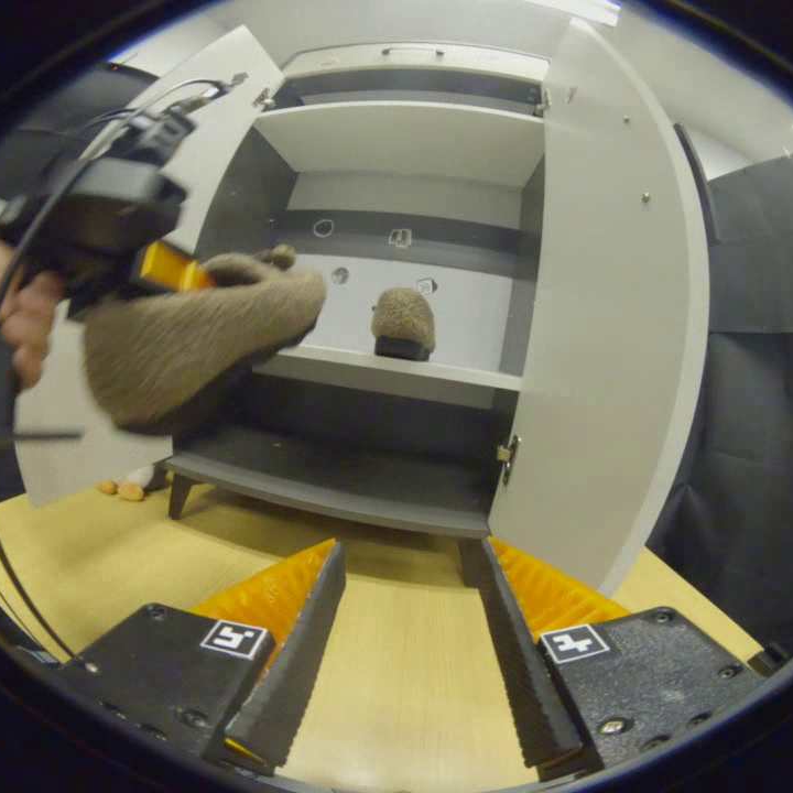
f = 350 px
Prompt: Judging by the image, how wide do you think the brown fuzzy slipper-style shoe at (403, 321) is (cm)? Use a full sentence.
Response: From the image, the width of the brown fuzzy slipper-style shoe at (403, 321) is estimated at 6.7 centimeters.

